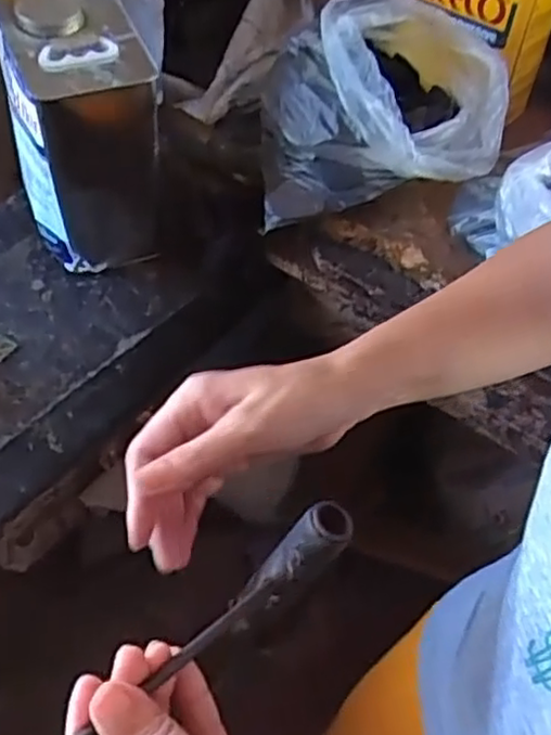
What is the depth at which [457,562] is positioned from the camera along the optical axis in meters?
1.094

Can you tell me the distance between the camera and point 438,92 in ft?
2.613

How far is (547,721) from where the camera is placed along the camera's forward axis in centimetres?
31.6

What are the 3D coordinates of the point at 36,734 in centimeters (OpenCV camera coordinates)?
(-37.9, 58.1, 121.2)

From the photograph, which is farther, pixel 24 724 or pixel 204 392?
pixel 24 724

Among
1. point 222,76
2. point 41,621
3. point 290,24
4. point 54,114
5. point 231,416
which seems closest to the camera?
point 231,416

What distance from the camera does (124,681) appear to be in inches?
11.42

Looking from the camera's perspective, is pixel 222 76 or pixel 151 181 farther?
pixel 222 76

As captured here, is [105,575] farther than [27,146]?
Yes

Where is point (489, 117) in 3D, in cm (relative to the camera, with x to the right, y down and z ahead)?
(21.1, -24.6, 68.6)

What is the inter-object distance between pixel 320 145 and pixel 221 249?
16.0 cm

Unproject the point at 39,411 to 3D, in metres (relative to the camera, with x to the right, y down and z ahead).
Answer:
(-0.208, 0.038, 0.652)

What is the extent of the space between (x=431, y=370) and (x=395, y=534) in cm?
77.2

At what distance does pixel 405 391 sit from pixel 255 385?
0.312 feet

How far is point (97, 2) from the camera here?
2.133 feet

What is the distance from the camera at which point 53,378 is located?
2.182 ft

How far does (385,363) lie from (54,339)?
0.408 metres

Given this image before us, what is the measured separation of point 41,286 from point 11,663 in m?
0.779

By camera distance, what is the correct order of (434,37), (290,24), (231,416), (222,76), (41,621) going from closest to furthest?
(231,416) < (434,37) < (222,76) < (290,24) < (41,621)

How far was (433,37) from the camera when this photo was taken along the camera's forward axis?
73.3 centimetres

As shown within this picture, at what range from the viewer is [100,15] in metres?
0.650

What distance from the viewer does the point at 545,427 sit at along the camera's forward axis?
2.410 feet

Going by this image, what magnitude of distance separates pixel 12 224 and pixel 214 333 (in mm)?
241
